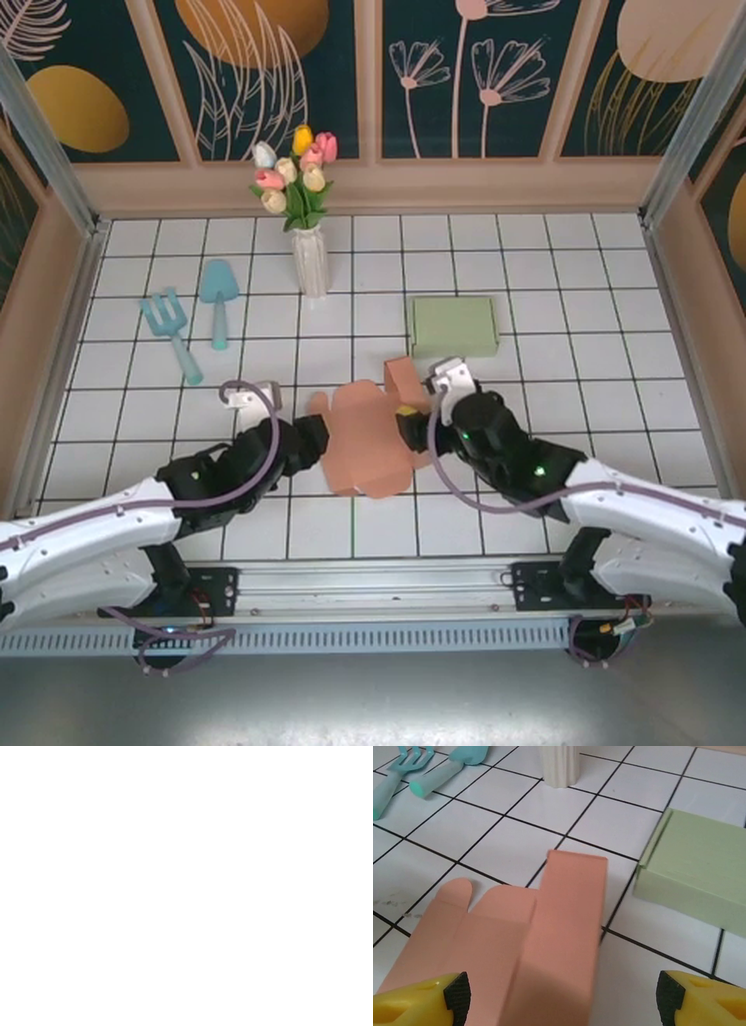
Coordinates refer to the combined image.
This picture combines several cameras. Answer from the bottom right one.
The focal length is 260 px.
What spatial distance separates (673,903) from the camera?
0.257 metres

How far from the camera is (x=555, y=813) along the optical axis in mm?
367

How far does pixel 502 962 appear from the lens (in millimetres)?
241

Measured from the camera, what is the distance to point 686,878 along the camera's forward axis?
238 mm

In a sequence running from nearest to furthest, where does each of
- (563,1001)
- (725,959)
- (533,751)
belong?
(563,1001)
(725,959)
(533,751)

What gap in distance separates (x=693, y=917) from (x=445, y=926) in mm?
252

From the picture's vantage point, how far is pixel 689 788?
0.386 metres

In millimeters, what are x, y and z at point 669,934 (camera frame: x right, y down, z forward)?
(106, 47, 249)

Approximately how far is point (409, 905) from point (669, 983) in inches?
11.28

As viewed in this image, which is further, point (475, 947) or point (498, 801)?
point (498, 801)

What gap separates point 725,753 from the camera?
439 mm

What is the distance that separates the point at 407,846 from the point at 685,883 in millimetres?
340

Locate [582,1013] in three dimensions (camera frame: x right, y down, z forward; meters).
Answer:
(0.010, 0.057, 0.115)

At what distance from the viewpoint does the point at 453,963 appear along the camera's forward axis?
0.242 m

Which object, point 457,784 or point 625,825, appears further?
point 457,784

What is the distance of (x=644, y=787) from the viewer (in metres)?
0.394

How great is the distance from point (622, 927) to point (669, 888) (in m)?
0.058
